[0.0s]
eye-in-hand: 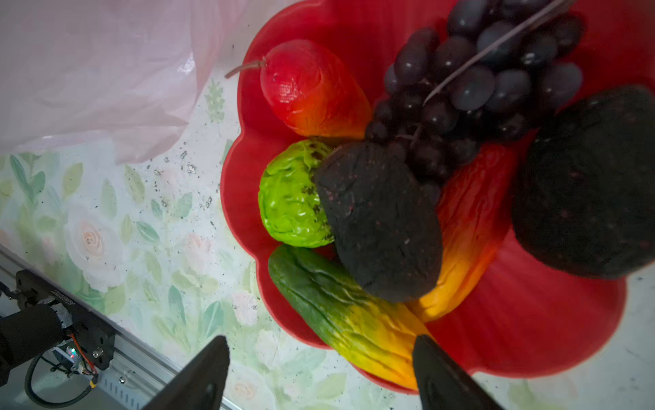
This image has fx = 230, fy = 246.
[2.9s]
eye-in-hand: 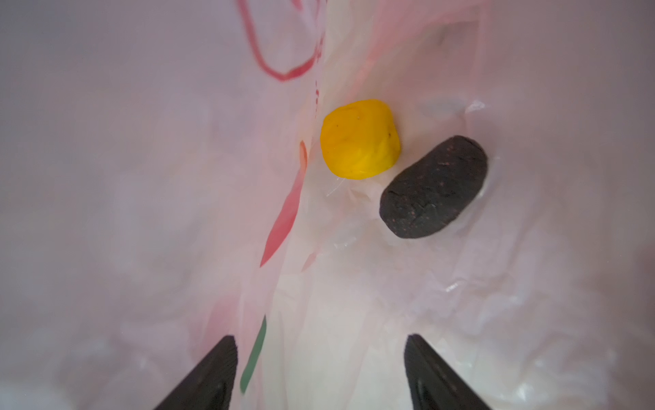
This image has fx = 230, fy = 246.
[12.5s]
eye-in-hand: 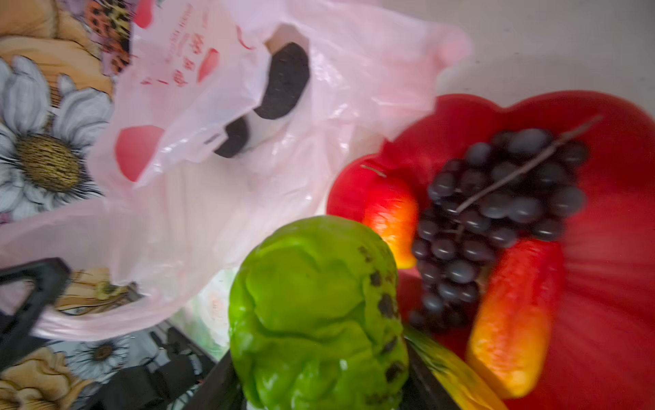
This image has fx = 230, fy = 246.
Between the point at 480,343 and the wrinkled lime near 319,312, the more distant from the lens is the point at 480,343.
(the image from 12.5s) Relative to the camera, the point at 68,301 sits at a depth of 20 in.
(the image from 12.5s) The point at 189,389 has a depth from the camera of 17 in.
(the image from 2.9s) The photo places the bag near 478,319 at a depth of 7 in.
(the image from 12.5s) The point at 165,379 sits 16 in from the camera.
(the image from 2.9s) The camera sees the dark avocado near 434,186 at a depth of 6 in.
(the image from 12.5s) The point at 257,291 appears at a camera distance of 3 in.
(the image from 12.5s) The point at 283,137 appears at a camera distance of 12 in.
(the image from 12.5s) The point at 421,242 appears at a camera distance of 8 in.
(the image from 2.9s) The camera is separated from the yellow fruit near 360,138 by 8 in.
